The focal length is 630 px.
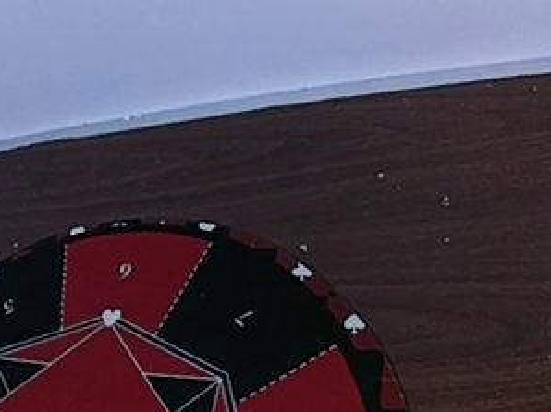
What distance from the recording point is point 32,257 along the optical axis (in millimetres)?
539

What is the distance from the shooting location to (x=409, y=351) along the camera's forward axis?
0.395 meters

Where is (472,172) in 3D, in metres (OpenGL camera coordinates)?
(0.153, 0.025, -0.471)

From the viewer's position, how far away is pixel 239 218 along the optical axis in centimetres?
50.6

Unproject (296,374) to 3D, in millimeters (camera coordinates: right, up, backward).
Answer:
(14, -111, -406)

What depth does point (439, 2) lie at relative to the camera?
0.507m

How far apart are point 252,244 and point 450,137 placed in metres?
0.183

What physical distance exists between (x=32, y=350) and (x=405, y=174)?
33.1 centimetres

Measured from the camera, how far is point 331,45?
1.819 ft

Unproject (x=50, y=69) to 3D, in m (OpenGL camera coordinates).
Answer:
(-0.229, 0.139, -0.602)

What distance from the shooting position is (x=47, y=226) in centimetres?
56.3

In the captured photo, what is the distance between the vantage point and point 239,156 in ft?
1.809

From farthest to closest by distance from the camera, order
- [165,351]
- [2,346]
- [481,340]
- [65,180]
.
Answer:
[65,180] → [2,346] → [165,351] → [481,340]

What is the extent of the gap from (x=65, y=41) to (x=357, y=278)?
0.361 metres

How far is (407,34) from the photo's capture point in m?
0.537

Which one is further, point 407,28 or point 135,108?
point 135,108

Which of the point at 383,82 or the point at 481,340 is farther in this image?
the point at 383,82

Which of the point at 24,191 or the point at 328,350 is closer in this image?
the point at 328,350

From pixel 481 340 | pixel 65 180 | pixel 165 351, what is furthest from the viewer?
pixel 65 180

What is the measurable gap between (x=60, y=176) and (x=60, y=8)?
6.60 inches

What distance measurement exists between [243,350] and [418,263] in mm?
137

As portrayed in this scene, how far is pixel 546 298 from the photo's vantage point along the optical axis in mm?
390

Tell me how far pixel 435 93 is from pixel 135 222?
28.5 cm
